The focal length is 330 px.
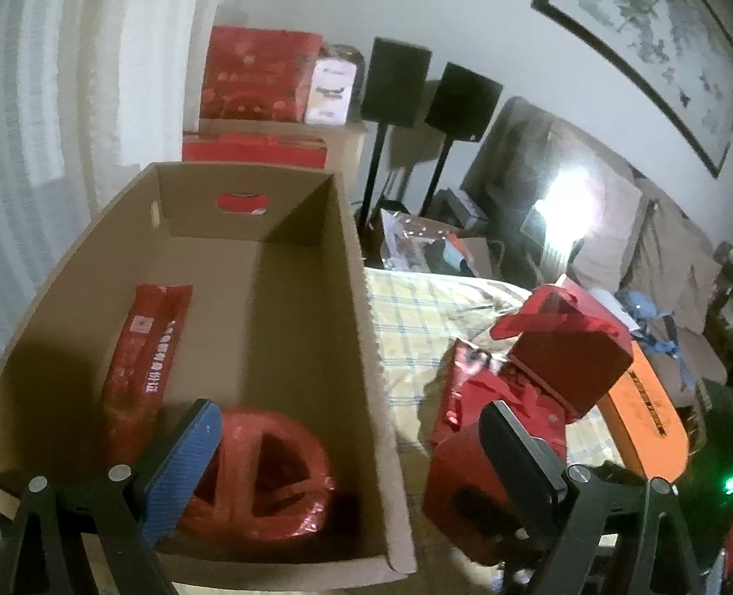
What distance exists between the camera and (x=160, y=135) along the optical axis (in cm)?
38.2

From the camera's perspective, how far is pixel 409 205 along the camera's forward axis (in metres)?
1.243

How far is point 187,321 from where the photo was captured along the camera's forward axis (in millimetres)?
294

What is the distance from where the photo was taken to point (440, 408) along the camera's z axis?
29.4 centimetres

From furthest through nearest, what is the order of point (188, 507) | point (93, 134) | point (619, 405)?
point (619, 405)
point (93, 134)
point (188, 507)

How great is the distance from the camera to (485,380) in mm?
297

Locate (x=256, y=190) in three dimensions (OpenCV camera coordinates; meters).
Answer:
(-0.130, -0.129, 0.369)

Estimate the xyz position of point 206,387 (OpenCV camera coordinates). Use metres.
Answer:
(-0.134, 0.075, 0.249)

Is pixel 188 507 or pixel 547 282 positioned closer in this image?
pixel 188 507

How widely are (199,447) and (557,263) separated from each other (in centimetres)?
78.6

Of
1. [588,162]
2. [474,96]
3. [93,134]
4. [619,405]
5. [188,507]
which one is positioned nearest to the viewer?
[188,507]

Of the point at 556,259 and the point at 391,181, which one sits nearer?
the point at 556,259

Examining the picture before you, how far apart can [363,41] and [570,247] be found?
2.694 ft

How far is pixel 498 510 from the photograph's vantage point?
0.130 meters

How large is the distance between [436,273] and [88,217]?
2.276 ft

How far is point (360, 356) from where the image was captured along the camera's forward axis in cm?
18.2

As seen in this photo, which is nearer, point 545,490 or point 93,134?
point 545,490

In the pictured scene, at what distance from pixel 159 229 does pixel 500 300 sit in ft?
1.568

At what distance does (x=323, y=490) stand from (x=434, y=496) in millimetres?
79

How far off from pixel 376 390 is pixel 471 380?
16.1 centimetres

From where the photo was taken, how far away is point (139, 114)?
0.286 meters

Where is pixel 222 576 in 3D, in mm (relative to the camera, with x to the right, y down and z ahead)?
(-53, 105, 83)

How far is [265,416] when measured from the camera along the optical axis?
16.7cm
